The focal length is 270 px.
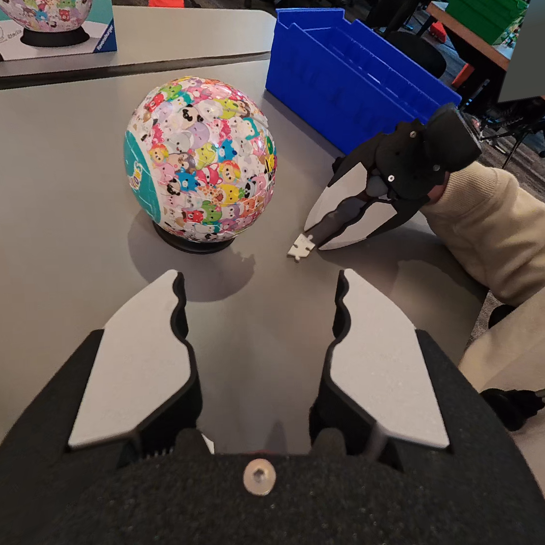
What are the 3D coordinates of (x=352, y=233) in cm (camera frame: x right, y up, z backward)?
(9.2, 4.3, -31.6)

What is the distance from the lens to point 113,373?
0.229ft

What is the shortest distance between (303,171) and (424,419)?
1.309 ft

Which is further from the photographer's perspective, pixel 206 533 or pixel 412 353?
pixel 412 353

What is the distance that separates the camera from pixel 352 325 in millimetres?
89

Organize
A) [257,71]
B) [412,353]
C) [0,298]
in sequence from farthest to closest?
[257,71]
[0,298]
[412,353]

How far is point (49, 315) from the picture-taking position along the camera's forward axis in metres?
0.20

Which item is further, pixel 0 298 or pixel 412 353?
pixel 0 298

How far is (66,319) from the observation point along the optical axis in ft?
0.68

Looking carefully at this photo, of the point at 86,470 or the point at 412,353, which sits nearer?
the point at 86,470

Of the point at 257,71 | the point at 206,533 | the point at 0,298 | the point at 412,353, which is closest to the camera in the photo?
the point at 206,533

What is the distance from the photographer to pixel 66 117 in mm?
315

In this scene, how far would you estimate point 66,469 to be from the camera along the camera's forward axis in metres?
0.05

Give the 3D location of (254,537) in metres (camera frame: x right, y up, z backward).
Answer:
(-0.003, -0.041, -0.039)

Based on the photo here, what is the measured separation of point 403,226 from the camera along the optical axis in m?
0.43

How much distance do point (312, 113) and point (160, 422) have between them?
0.52 metres

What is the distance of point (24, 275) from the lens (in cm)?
21.3

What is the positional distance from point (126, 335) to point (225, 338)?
0.540 ft

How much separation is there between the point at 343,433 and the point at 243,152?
18.4 centimetres

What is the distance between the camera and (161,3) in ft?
4.96

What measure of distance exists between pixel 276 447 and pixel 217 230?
183mm

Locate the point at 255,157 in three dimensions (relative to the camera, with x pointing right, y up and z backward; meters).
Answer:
(-0.013, 0.083, -0.203)

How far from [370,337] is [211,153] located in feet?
0.53
